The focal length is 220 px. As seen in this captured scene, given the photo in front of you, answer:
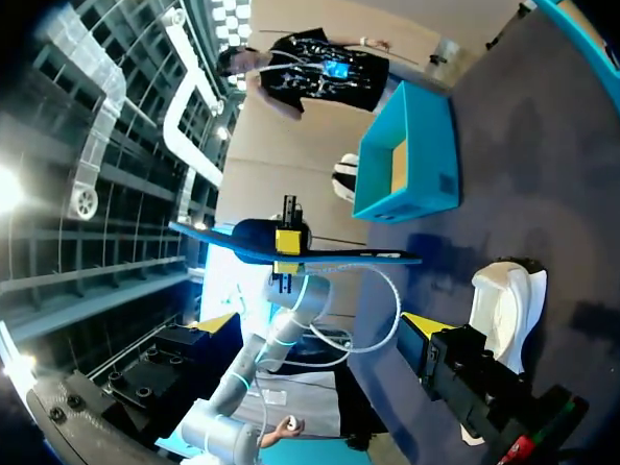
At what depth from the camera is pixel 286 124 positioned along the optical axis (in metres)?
2.060

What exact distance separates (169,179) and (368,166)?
18.144 feet

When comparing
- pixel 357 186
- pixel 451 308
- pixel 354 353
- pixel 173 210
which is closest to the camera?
pixel 451 308

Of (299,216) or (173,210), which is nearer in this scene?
(299,216)

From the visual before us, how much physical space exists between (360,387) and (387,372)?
0.250 m

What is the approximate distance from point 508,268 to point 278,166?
2.073 metres

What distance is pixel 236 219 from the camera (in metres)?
2.027

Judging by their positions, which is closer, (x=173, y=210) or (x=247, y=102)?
(x=247, y=102)

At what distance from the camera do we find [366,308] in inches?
33.29

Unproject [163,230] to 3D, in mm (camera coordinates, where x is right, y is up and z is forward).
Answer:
(-3890, 59, 4898)

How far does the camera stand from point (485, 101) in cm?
28.4

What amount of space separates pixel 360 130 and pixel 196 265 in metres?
5.639

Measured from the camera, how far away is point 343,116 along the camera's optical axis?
2127 millimetres

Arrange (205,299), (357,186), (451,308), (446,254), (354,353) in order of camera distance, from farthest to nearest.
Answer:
(205,299) → (354,353) → (357,186) → (446,254) → (451,308)

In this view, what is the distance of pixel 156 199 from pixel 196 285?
267.9 centimetres

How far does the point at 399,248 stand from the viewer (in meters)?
0.653

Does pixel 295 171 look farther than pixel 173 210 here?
No

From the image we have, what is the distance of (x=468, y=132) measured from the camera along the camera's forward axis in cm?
35.8

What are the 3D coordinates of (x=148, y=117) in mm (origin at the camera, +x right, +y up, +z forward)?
(-3343, 2369, 3142)

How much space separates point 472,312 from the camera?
0.740 feet

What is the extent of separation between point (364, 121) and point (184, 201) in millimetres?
4814

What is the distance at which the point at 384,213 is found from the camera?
59.3cm

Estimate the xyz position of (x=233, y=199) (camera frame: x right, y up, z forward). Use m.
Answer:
(-0.741, 0.317, 2.019)
